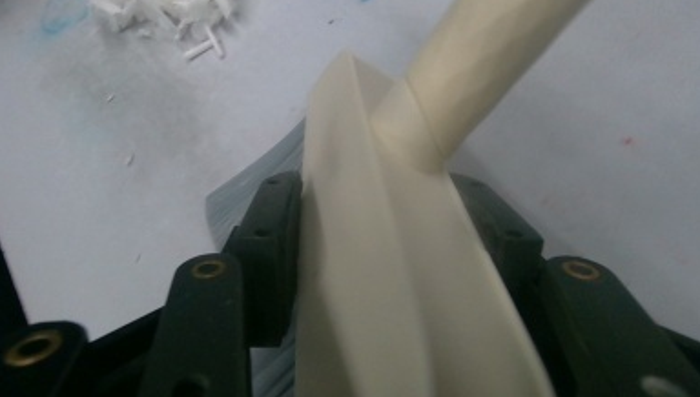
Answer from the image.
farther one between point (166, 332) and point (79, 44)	point (79, 44)
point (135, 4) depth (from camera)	22 centimeters
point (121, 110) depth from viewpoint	21 centimeters
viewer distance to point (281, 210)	9 centimeters
